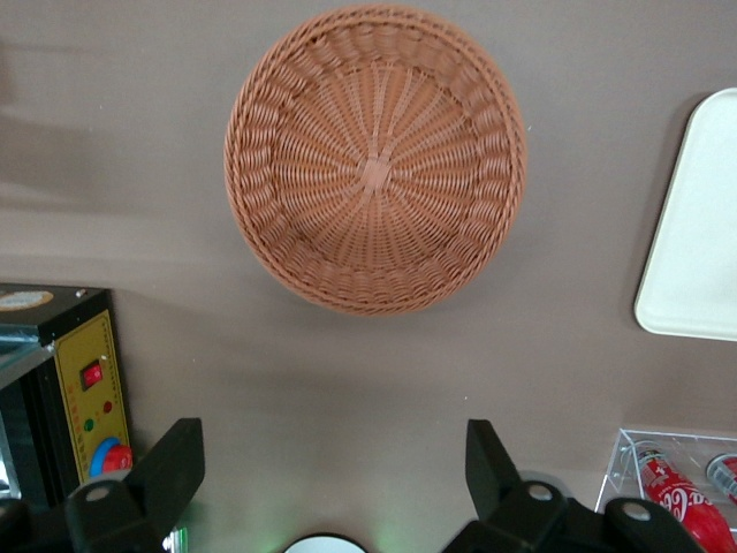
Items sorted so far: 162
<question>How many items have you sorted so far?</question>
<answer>I have sorted 162 items so far.</answer>
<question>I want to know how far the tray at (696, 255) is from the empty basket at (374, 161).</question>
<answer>0.373 meters.</answer>
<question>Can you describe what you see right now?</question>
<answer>I see a round woven basket on a plain grey-beige surface, with a white tray to the right, a black machine with a yellow panel on the left, a clear container holding red drinks at the lower right, and my black gripper fingers at the bottom.</answer>
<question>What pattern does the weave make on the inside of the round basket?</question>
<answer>The strands spread out from the centre like the spokes of a wheel.</answer>
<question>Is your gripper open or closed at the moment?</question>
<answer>My gripper is open, with a wide gap between its two fingers.</answer>
